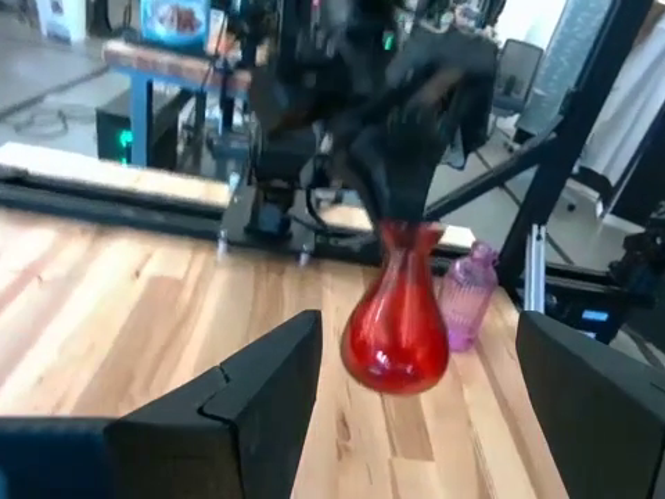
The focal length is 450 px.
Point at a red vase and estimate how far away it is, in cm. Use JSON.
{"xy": [392, 351], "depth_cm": 26.0}
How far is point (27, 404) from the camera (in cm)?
34.5
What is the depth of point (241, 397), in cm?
6.3
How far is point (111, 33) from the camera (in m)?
4.87
